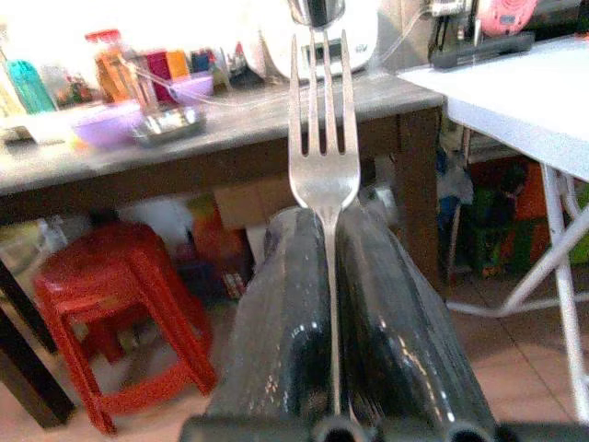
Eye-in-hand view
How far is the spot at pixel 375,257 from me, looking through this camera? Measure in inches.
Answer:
2.7 inches
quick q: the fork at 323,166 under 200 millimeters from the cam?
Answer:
Yep
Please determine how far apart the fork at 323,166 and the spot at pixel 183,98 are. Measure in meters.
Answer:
1.068 meters
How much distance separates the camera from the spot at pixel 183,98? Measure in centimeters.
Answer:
107.8 centimeters
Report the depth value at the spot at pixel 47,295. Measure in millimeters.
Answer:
858 millimeters
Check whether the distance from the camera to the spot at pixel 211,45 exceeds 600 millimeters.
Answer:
Yep
